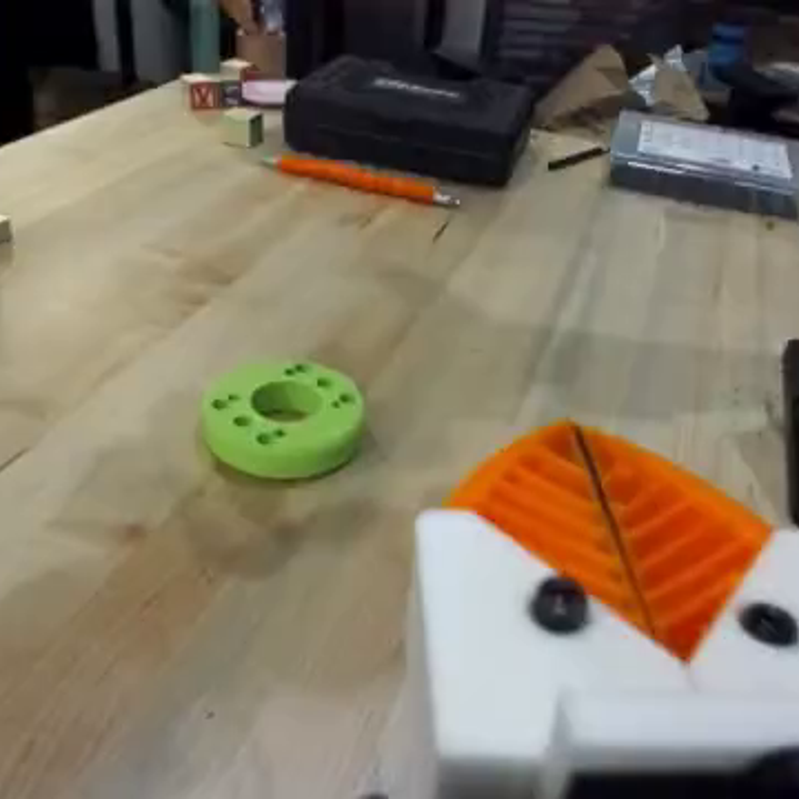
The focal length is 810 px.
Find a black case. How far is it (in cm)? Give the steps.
Pixel: (371, 114)
Endpoints: (287, 98), (525, 140)
Size in the image = sqrt((525 - 287)^2 + (140 - 98)^2) = 242 px
Physical size: about 23.5 cm
Distance = focal length * physical size / size in the image = 810 * 23.5 / 242 = 78.7 cm
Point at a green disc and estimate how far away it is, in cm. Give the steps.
Pixel: (282, 409)
Endpoints: (203, 420), (365, 420)
Size in the image = 365 - 203 = 162 px
Physical size: about 8.5 cm
Distance = focal length * physical size / size in the image = 810 * 8.5 / 162 = 42.5 cm
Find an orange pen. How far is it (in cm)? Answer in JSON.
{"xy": [327, 169], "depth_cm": 75.8}
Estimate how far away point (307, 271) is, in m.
0.611
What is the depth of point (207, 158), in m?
0.786
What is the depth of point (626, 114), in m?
0.927
